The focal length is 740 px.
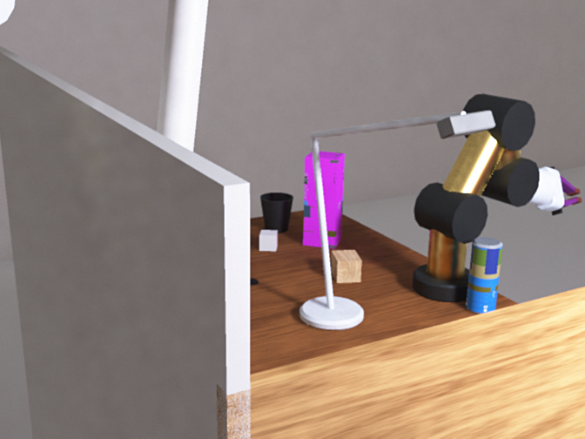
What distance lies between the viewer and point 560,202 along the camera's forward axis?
4.977 feet

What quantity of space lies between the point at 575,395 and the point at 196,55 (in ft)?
2.30

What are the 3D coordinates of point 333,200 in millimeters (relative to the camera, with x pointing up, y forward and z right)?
(41, 1621, 91)

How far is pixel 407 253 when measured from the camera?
163.8cm

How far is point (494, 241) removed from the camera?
1.32 meters

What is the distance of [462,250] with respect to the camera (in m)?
1.39

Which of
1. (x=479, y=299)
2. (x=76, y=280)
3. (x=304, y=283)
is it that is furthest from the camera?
(x=304, y=283)

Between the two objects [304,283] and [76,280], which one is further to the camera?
[304,283]

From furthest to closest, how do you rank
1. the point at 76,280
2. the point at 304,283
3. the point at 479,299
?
the point at 304,283 > the point at 479,299 > the point at 76,280

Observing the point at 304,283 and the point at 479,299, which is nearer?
the point at 479,299

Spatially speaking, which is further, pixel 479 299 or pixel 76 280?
pixel 479 299

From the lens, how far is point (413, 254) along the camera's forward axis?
1.63m

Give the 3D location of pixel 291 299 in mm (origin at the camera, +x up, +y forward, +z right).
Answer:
(-150, 1393, -2)

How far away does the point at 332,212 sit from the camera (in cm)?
163.1

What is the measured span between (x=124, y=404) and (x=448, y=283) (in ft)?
2.33

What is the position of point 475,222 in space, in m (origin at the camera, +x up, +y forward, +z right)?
(-0.006, 1.365, 0.340)

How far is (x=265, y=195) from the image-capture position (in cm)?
177.1

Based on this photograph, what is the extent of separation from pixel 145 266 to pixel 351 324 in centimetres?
61.4

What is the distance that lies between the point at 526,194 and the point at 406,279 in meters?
0.29

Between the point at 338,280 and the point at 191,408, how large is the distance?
2.717 ft

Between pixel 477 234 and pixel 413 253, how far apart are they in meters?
0.28

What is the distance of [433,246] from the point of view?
4.586ft

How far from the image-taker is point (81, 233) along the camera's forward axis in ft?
3.17
